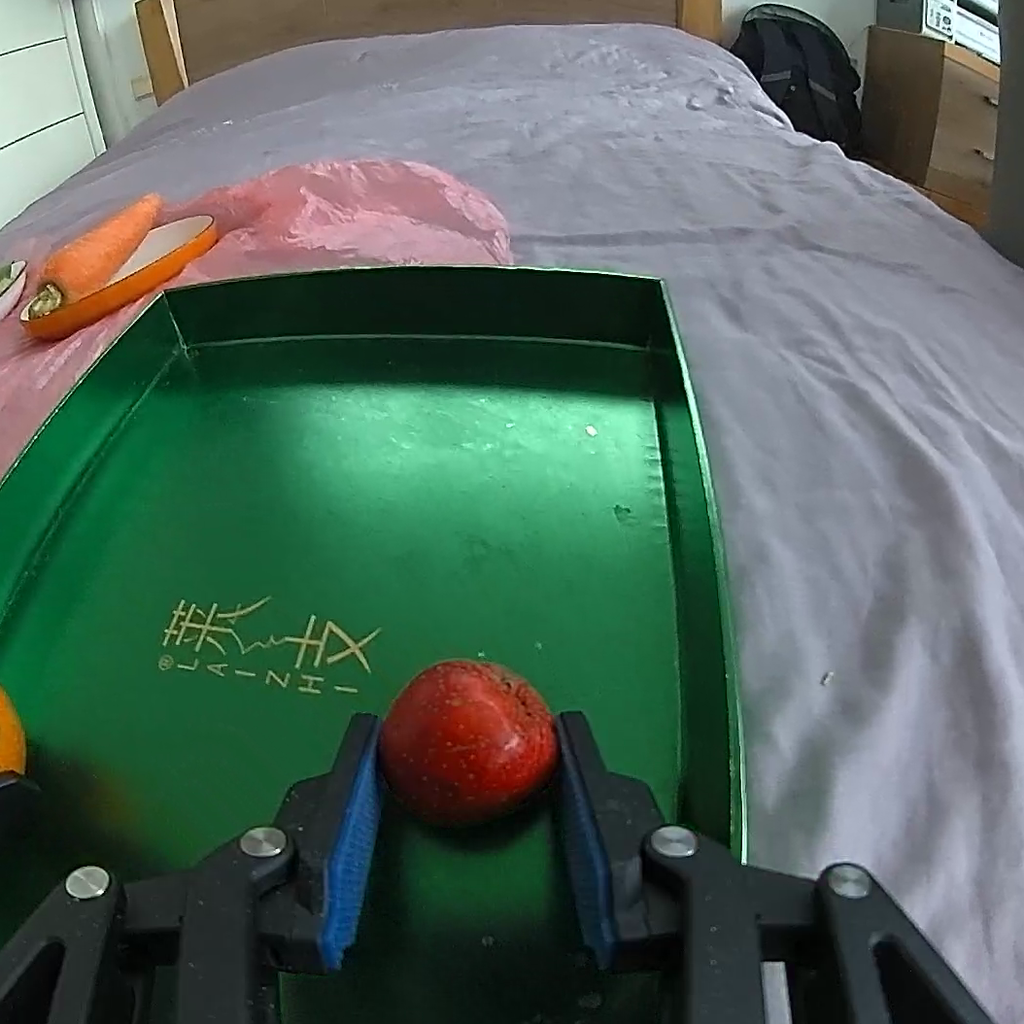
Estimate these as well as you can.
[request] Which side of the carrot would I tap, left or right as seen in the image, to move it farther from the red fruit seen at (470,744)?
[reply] right
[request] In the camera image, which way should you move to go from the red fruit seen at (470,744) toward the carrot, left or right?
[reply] left
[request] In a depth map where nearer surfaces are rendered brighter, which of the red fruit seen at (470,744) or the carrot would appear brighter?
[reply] the red fruit
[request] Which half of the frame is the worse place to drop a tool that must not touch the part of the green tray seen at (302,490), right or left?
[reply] left
